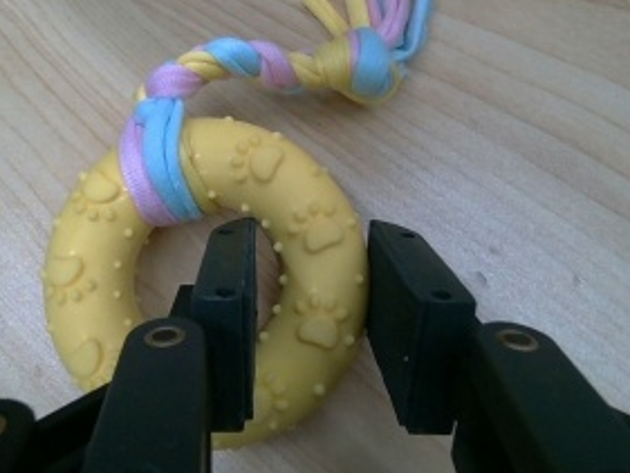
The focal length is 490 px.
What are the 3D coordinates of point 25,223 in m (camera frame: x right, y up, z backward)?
(-0.074, 0.003, -0.118)

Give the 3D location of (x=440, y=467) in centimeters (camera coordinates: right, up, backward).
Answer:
(2.8, -5.2, -11.0)

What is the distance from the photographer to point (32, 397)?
0.356 feet

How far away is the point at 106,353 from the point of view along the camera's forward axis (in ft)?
0.27

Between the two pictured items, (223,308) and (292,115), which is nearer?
(223,308)

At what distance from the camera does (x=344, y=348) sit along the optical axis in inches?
3.46

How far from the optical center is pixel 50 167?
0.12 metres

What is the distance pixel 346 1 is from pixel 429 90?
34mm

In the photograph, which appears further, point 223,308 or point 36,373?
point 36,373

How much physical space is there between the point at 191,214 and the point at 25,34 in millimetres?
85

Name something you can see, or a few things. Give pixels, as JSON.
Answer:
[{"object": "yellow ring toy", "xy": [321, 276]}]

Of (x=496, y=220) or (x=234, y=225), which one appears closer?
(x=234, y=225)

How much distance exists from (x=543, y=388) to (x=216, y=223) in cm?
7.4

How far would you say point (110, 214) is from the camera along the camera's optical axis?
10.3cm

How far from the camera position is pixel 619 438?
0.06m

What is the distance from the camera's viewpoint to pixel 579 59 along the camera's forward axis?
136 millimetres

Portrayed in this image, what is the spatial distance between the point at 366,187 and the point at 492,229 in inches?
1.27

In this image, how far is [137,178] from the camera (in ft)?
0.34
